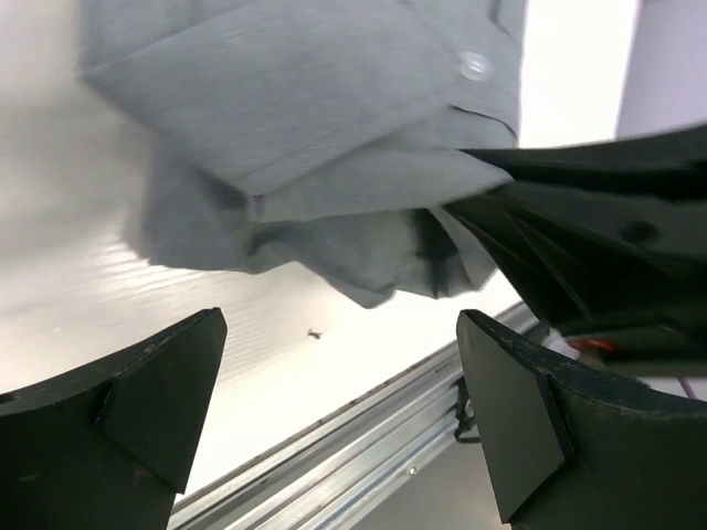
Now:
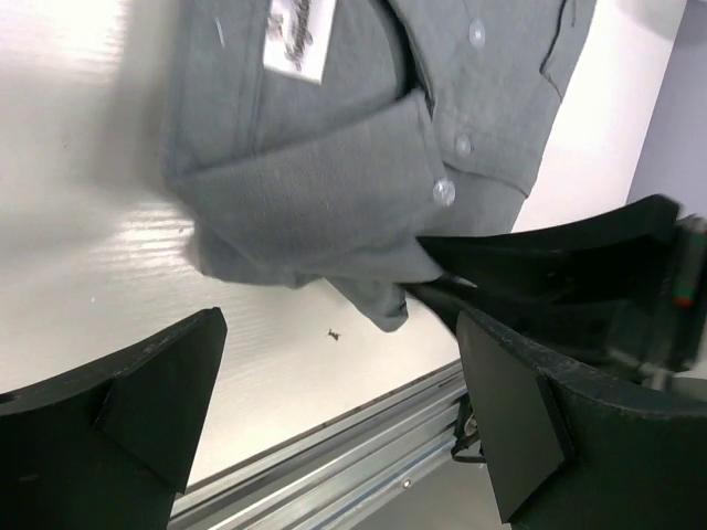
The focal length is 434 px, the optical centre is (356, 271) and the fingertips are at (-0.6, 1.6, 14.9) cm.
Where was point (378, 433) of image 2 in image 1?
[377, 424]
